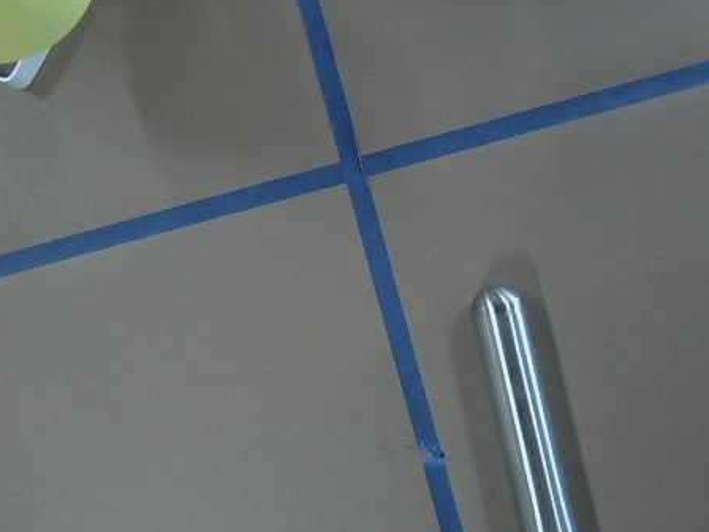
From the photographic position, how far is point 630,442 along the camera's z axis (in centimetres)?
32.8

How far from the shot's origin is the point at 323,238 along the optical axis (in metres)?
0.340

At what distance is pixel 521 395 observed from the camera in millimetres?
321

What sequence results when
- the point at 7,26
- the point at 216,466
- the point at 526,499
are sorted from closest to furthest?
the point at 7,26 < the point at 526,499 < the point at 216,466

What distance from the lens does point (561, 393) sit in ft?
1.085

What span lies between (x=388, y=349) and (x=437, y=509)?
0.078 meters

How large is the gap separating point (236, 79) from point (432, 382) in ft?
0.539

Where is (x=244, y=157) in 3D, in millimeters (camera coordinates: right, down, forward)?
(-50, -49, 342)

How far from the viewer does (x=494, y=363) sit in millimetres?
324

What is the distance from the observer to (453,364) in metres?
0.335

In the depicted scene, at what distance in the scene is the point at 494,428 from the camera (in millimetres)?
333

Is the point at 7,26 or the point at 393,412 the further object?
the point at 393,412

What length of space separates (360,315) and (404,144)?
0.081m

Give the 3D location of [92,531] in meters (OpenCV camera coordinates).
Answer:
(-0.122, 0.124, 0.346)

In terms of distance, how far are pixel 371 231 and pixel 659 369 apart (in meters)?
0.146

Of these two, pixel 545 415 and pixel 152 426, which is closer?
pixel 545 415

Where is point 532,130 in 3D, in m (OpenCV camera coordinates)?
(0.081, -0.061, 0.333)

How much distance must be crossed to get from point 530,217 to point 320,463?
149 millimetres

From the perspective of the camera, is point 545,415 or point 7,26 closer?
point 7,26

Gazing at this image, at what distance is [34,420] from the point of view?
1.144ft

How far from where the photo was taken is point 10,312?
0.350 metres

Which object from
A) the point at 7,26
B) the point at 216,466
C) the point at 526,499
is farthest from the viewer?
the point at 216,466

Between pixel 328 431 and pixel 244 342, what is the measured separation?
56mm
